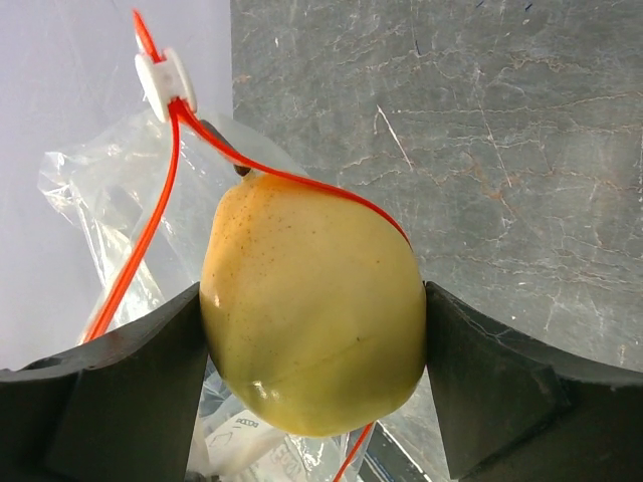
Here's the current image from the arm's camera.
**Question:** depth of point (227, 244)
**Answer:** approx. 11.3 centimeters

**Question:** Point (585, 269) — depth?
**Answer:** approx. 22.9 centimeters

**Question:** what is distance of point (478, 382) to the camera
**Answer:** approx. 9.1 centimeters

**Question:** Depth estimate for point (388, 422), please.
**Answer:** approx. 43.2 centimeters

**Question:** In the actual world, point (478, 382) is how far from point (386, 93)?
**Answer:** approx. 29.2 centimeters

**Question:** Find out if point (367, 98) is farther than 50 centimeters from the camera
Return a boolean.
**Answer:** false

